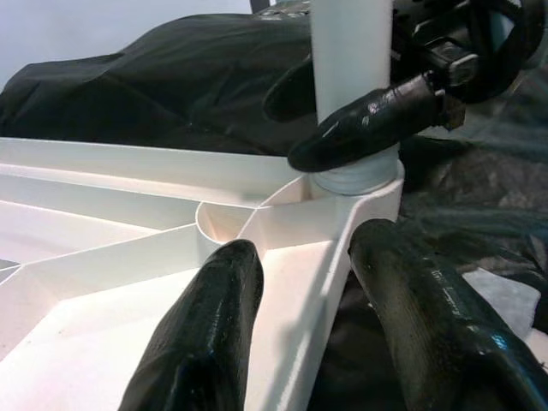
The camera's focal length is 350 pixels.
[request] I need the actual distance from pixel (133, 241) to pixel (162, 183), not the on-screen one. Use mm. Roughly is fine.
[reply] 72
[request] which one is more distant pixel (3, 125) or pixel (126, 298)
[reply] pixel (3, 125)
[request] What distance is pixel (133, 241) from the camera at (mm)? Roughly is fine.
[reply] 194
